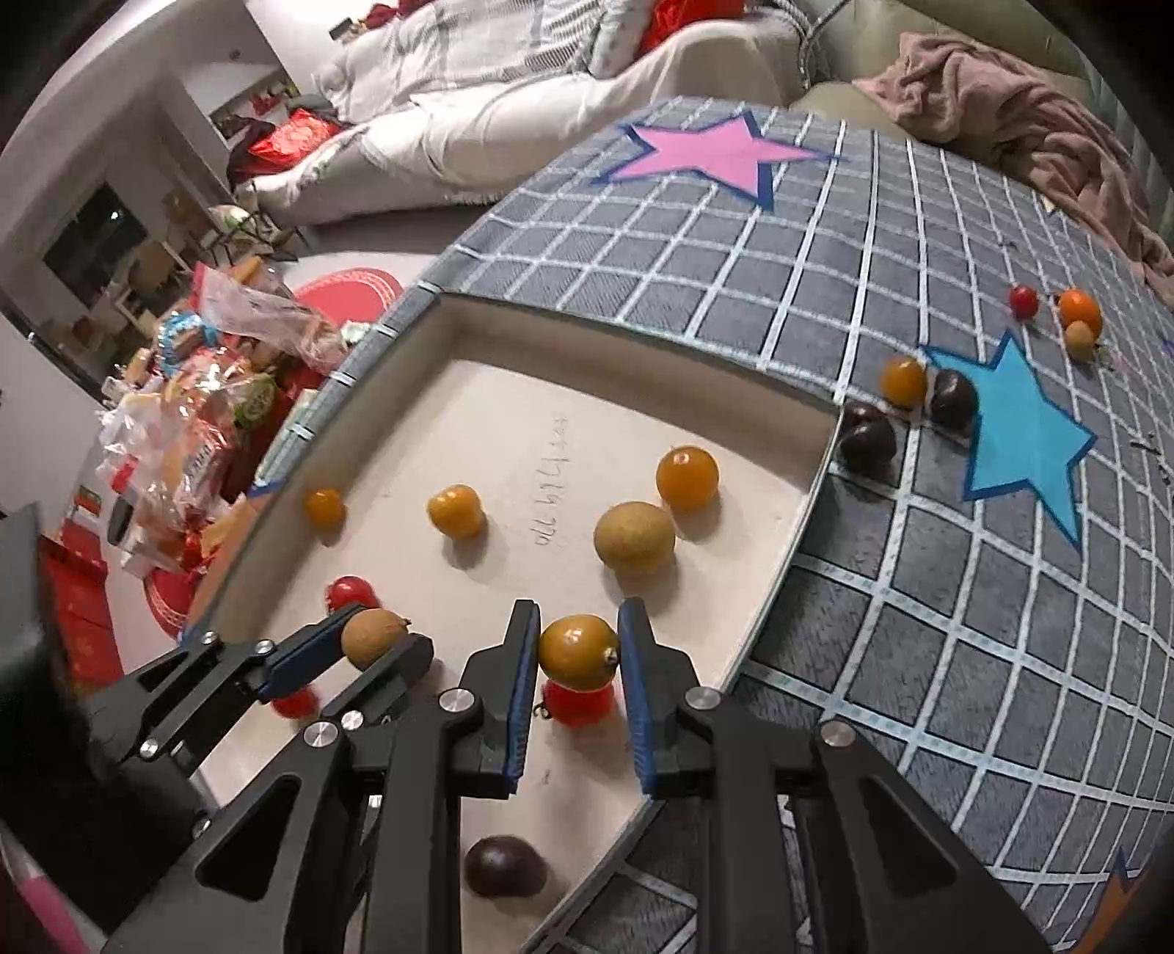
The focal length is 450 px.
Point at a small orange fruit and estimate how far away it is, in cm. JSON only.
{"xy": [454, 511], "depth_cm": 16.9}
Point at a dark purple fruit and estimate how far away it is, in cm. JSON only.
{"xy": [503, 866], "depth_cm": 10.7}
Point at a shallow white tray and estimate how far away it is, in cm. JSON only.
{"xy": [556, 415], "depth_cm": 20.0}
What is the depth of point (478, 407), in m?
0.215
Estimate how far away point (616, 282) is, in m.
0.236
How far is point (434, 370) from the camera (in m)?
0.236
